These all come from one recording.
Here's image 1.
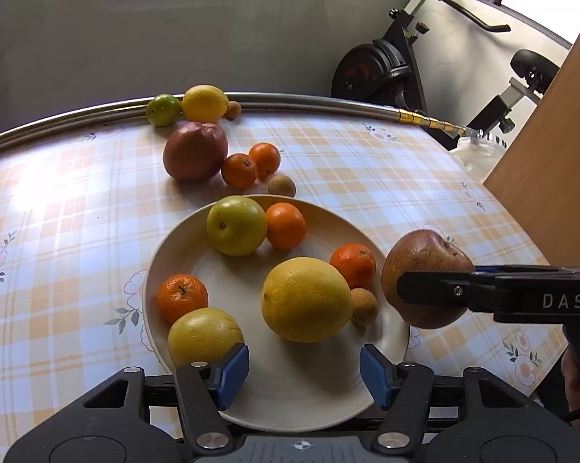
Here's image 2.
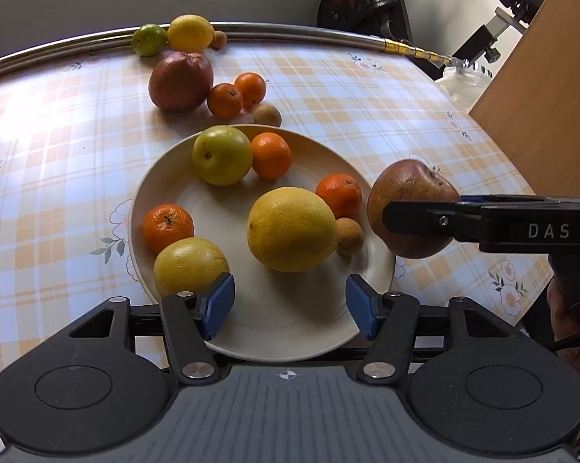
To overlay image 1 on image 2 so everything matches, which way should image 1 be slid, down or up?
up
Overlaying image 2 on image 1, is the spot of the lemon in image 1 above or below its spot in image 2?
below
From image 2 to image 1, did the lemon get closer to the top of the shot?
no
